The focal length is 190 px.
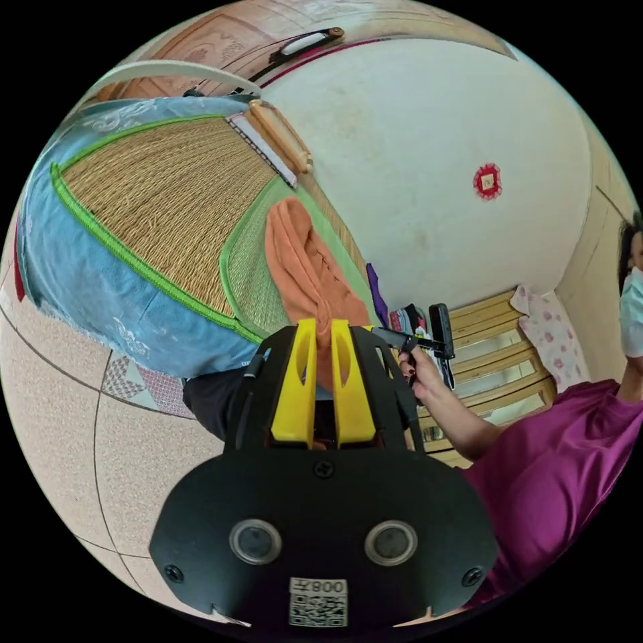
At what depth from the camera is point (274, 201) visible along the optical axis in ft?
2.034

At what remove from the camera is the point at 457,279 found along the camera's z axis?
7.246 feet

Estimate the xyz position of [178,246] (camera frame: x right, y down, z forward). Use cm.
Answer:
(-26.1, -14.7, 25.8)

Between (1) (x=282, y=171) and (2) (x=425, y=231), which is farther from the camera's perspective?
(2) (x=425, y=231)

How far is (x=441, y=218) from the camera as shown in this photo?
58.24 inches

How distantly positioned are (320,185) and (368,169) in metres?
0.413

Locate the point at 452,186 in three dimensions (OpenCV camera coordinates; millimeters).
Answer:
(1164, -1277, 1161)

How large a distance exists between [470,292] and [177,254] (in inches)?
133.09

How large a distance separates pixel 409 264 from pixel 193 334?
2.316 metres

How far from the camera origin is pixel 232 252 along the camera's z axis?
0.378 meters

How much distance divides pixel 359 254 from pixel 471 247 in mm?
1416

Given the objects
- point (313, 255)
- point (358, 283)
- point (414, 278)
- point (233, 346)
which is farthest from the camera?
point (414, 278)

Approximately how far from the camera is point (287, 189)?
2.501 ft

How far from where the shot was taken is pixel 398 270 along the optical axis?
7.091ft

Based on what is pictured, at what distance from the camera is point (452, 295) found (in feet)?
8.225

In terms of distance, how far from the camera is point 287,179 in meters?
0.747

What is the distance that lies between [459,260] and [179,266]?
267.8 centimetres

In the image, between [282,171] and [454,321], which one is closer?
[282,171]

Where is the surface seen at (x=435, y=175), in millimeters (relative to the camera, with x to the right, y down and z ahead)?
(960, -1302, 1115)

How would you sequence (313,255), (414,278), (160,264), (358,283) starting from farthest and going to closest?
1. (414,278)
2. (358,283)
3. (313,255)
4. (160,264)

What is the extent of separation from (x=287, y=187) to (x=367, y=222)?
1.100m

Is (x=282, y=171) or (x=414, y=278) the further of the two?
(x=414, y=278)

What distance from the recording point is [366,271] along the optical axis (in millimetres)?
1953
